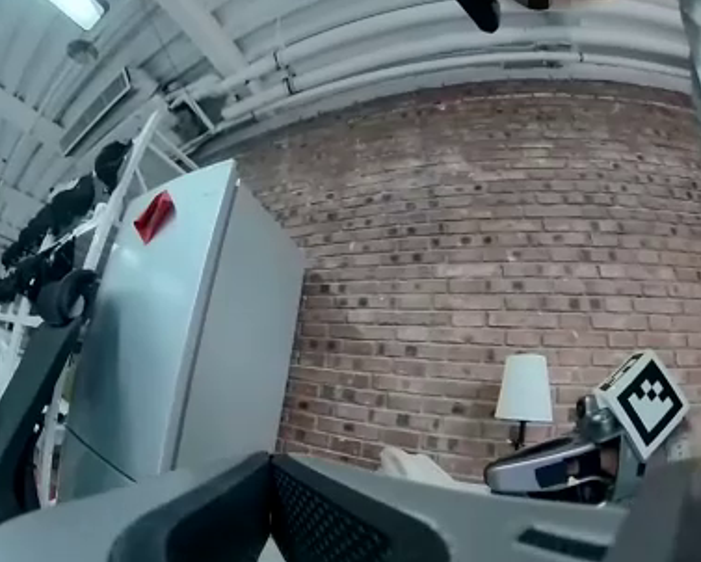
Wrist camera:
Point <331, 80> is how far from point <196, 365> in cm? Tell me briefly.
About 155.4 cm.
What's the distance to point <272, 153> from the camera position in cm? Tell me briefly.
It's roughly 161.5 cm from the lens.
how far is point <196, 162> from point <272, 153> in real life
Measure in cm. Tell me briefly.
Close to 76.0 cm.
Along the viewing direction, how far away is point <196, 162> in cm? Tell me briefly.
That's 188.6 cm.
